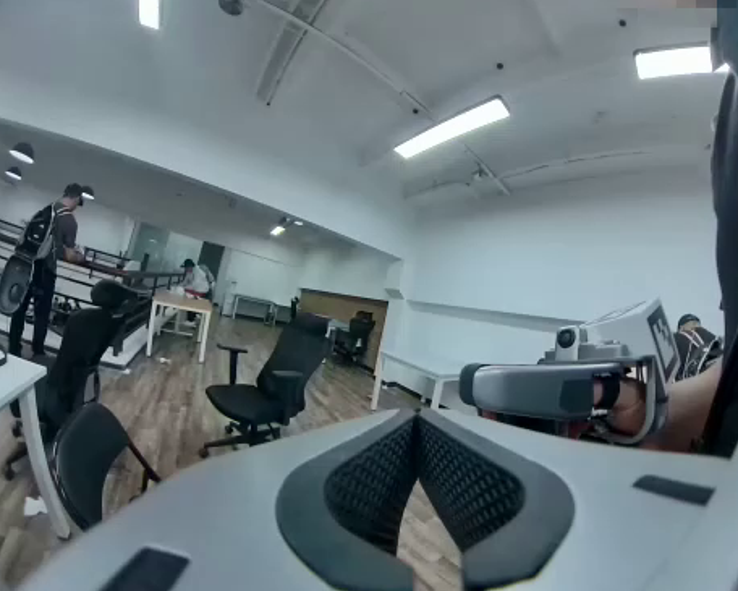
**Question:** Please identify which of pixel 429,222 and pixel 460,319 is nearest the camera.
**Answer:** pixel 460,319

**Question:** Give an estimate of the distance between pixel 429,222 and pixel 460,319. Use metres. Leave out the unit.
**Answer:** 1.71

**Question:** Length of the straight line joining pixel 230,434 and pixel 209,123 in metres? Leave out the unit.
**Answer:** 3.16

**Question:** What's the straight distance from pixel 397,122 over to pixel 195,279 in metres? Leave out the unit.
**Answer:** 4.91

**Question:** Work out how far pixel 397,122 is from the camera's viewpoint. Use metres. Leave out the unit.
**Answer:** 2.49

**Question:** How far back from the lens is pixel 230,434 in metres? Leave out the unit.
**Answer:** 1.71

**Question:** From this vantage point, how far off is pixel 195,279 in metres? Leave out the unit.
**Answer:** 4.79

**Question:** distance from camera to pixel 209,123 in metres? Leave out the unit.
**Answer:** 2.27

